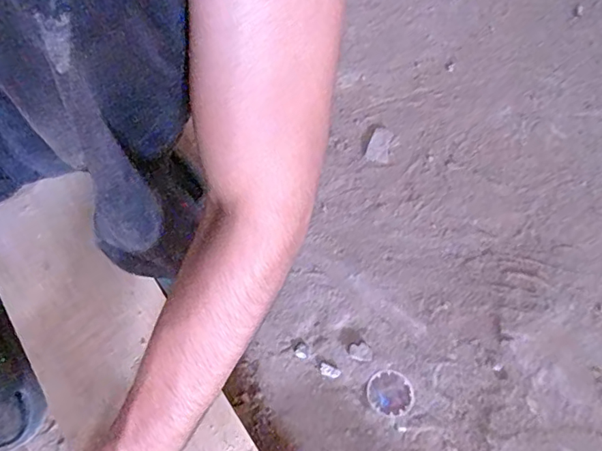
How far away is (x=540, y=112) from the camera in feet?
2.590

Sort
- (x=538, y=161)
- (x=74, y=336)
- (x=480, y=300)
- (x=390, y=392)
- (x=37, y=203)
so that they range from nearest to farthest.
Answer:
1. (x=74, y=336)
2. (x=37, y=203)
3. (x=390, y=392)
4. (x=480, y=300)
5. (x=538, y=161)

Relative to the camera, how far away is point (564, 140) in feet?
2.521

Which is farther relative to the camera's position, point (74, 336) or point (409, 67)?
point (409, 67)

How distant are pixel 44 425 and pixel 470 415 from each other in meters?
0.481

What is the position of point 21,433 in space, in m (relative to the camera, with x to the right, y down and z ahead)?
(-0.294, 0.219, 0.508)

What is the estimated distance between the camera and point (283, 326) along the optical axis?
622 millimetres

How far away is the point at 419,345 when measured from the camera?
627 millimetres

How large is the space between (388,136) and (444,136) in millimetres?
86

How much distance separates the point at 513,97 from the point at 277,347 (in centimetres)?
55.0

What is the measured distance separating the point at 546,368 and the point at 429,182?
11.35 inches

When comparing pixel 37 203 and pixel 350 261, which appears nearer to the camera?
pixel 37 203

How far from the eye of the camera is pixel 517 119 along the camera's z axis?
77.0 cm

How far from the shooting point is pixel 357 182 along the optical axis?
2.421ft

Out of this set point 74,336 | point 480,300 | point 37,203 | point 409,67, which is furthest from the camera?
point 409,67

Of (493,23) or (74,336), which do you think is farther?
(493,23)

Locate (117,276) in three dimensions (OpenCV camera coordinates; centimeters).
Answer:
(-19.4, 5.4, 51.6)

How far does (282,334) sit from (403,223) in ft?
0.775

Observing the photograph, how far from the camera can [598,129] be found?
2.564 feet

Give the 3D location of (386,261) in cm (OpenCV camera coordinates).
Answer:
(11.5, 5.0, 68.0)

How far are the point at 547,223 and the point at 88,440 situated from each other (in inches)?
24.59

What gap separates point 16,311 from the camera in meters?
0.485

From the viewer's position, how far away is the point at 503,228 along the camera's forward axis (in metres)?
0.704
